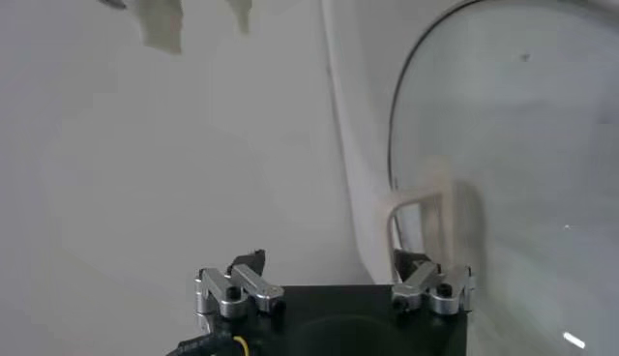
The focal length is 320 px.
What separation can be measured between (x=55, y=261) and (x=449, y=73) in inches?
27.57

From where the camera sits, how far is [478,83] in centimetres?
18.4

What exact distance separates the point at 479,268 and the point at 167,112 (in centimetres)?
50.3

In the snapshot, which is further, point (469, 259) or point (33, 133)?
point (33, 133)

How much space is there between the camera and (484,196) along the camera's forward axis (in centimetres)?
20.0

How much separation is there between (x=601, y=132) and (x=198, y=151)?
20.90 inches

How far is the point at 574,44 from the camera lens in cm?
12.6

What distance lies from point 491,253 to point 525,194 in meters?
0.06

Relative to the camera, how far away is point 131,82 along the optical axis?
51.0 cm

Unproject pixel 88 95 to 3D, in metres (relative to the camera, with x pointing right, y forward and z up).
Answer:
(-0.354, 0.507, 0.141)

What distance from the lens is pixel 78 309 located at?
23.93 inches

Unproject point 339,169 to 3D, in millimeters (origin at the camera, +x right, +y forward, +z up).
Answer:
(57, 598, 25)

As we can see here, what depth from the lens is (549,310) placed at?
167 mm

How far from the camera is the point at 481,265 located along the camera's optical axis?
8.61 inches

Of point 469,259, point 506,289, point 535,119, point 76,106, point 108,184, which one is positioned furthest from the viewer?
point 108,184

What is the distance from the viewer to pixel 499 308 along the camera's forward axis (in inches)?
8.21

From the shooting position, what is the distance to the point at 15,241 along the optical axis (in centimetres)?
55.7

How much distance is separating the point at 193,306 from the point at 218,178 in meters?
0.27

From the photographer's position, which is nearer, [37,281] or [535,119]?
[535,119]

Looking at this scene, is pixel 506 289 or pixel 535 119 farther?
pixel 506 289

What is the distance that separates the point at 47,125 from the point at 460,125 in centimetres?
60.7

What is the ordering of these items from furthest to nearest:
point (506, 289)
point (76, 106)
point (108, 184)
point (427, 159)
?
1. point (108, 184)
2. point (76, 106)
3. point (427, 159)
4. point (506, 289)

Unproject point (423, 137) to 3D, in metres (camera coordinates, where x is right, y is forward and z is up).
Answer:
(0.093, 0.261, 0.037)
